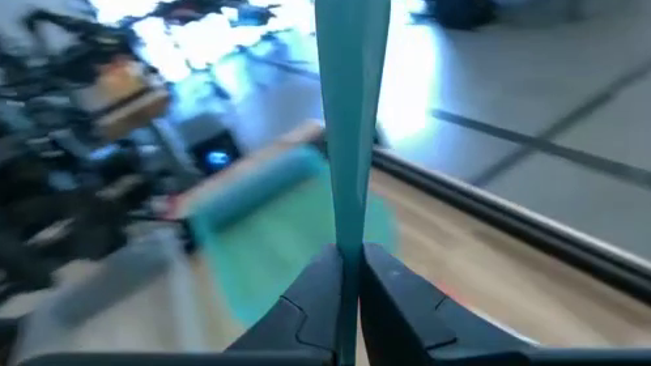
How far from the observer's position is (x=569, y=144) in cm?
187.1

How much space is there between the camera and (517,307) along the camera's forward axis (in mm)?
363

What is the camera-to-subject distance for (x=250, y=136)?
10.084 feet

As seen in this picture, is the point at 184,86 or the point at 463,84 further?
the point at 184,86

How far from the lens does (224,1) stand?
393.2cm

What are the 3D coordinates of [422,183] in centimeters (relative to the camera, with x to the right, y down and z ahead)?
(12.1, 0.1, 53.6)

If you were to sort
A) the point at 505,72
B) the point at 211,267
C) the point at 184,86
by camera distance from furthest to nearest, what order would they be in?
the point at 184,86, the point at 505,72, the point at 211,267

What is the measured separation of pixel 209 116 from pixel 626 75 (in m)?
2.112

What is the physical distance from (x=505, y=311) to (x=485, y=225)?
11.3 cm

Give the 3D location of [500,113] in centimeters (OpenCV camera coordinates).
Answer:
(92.7, -37.2, 228.7)

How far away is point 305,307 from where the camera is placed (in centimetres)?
7.1

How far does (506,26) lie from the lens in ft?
10.547

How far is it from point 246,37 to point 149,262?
391.2 centimetres

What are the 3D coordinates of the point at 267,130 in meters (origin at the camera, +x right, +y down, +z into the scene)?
(-0.418, -0.378, 3.060)

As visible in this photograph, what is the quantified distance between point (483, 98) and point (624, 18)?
1.067m

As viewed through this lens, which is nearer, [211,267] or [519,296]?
[519,296]

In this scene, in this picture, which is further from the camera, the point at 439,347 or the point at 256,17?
the point at 256,17

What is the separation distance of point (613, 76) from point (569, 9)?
1028 millimetres

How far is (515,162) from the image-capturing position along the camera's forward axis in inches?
74.95

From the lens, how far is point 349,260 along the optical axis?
9.7 cm

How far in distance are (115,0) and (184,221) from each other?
3767 millimetres

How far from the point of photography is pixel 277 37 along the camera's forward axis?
428.5 centimetres

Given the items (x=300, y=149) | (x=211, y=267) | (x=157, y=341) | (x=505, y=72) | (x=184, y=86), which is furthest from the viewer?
(x=184, y=86)
